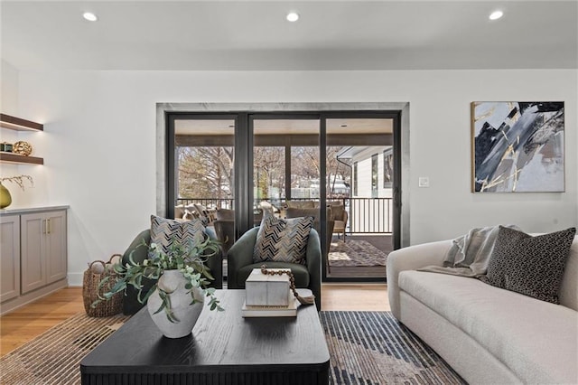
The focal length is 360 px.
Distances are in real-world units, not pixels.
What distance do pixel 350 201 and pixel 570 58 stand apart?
2.80 m

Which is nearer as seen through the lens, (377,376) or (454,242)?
(377,376)

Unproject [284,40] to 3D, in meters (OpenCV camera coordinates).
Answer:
(-0.05, -1.47, 3.44)

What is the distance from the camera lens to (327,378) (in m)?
1.38

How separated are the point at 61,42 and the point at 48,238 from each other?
1.99m

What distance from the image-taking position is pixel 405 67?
402cm

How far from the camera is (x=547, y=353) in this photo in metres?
1.40

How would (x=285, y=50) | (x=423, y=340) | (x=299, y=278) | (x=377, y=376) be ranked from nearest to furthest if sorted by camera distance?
1. (x=377, y=376)
2. (x=423, y=340)
3. (x=299, y=278)
4. (x=285, y=50)

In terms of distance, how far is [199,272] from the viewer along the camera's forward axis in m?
1.76

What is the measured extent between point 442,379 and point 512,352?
0.65 meters

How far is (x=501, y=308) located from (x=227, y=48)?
3206mm

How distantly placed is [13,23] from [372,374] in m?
4.05

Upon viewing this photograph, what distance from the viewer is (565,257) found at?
207 cm

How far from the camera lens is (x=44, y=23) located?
10.4ft

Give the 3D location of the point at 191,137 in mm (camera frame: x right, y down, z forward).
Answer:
(-1166, -656, 4293)

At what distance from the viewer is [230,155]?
14.0 feet

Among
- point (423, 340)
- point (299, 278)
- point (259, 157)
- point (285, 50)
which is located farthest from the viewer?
point (259, 157)

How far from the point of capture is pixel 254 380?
136cm

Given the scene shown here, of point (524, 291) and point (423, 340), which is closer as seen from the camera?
point (524, 291)

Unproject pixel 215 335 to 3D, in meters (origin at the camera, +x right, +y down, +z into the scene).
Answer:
(-0.34, 0.66, 1.64)

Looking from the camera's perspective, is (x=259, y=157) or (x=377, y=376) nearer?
(x=377, y=376)

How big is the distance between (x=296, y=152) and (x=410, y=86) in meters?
1.51

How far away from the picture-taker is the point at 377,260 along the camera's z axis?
433 cm
